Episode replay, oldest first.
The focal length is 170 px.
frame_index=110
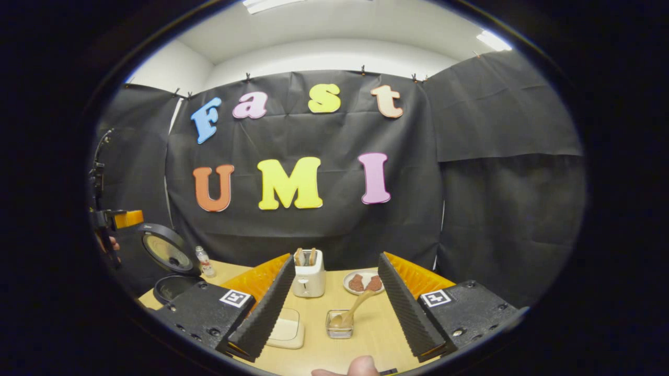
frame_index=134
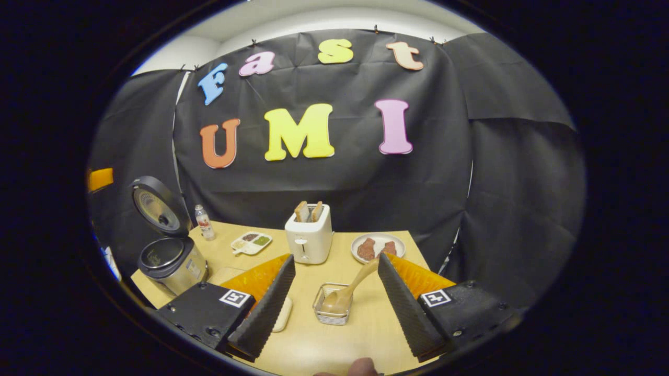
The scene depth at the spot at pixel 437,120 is 710 mm.
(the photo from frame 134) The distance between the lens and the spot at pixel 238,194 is 854 mm.
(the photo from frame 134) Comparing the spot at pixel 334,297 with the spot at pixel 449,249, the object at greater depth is the spot at pixel 449,249.
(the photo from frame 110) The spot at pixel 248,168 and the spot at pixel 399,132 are 956 mm apart.
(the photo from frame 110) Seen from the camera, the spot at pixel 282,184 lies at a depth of 915 mm.
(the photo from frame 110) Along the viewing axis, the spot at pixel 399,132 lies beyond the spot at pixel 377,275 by 286 mm.
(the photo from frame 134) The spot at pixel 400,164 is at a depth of 787 mm.
